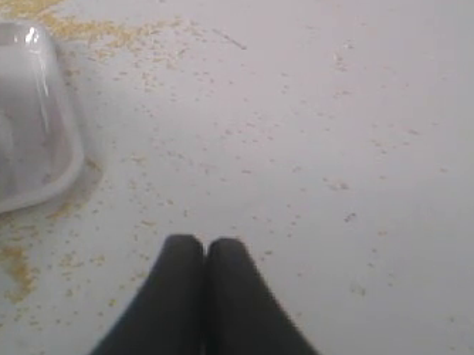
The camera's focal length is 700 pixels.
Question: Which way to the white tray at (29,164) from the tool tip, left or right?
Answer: left

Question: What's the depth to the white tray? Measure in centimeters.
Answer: 39.0

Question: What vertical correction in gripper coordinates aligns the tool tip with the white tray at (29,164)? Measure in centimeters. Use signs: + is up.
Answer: -9.7

